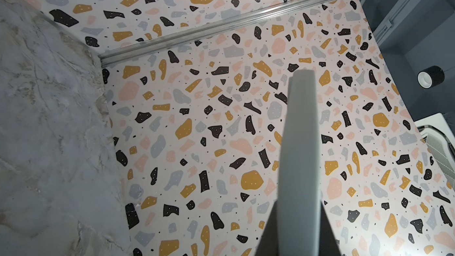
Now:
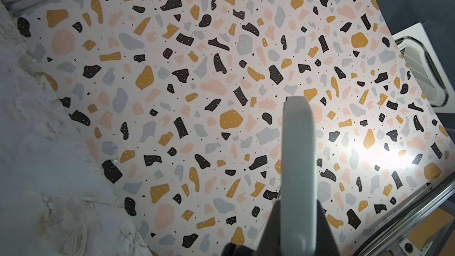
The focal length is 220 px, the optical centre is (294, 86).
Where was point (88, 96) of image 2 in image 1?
[133, 139]
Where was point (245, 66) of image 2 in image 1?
[272, 130]
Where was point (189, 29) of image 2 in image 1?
[230, 92]
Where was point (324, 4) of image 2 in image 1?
[348, 84]
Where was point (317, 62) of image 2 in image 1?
[339, 135]
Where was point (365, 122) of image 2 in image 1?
[387, 205]
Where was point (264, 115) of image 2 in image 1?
hidden
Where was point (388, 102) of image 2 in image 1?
[412, 187]
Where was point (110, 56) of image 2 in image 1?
[161, 106]
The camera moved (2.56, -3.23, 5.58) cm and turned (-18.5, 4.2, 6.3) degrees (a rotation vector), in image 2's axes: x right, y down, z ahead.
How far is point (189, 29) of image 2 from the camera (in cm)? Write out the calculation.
Match in image 1: (230, 92)
Lens distortion: small
Without the rotation = (230, 92) rotated by (18.5, -4.2, -6.3) degrees = (206, 27)
Disparity in x = 206 - 189 = 17 px
Pixels from centre = 206 - 294 = -88 px
Depth = (focal length × move right - pixels from centre × move ahead) / disparity = (220 × 2.56 - (-88) × 5.58) / 17 = (563.2 - (-491.04)) / 17 = 1054.24 / 17 = 62.0 cm
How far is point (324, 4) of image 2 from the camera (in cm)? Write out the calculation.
Match in image 1: (348, 84)
Lens distortion: small, but non-square pixels can throw off triangulation
Depth ≈ 73.6 cm
